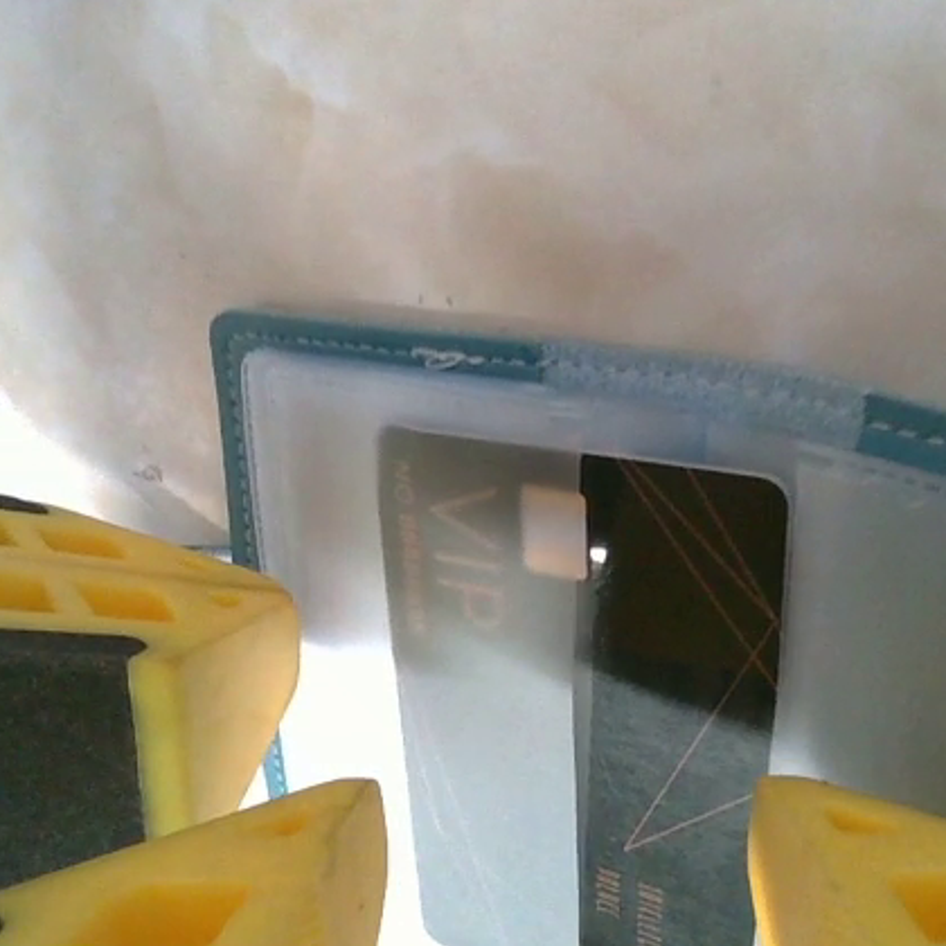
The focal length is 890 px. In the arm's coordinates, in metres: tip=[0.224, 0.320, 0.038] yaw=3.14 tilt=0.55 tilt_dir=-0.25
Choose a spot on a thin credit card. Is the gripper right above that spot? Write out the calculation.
Thin credit card: at (595, 593)
Spot straight below the gripper: (657, 716)
Offset right in the image ≈ -0.009 m
Offset up in the image ≈ 0.015 m
Image right, in the arm's axes = (cos(yaw), sin(yaw)) = (cos(3.14), sin(3.14)) = (-1.000, 0.002)
Image up, in the arm's axes = (-sin(yaw), cos(yaw)) = (-0.002, -1.000)
Move = offset right × image right + offset up × image up = -0.009 × (-1.000, 0.002) + 0.015 × (-0.002, -1.000) = (0.009, -0.015) m
Target = tip + move = (0.224, 0.320) + (0.009, -0.015) = (0.233, 0.305) m
Length of the move = √(0.009² + (-0.015)²) = 0.017 m
Lined up (within 0.02 m)? 0.017 < 0.02, so yes
